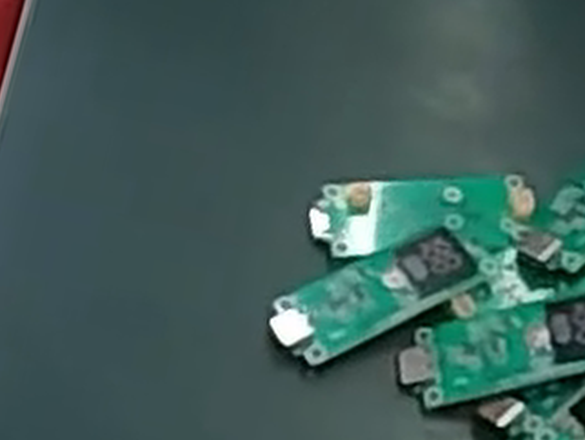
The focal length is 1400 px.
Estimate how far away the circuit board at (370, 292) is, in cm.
30.9
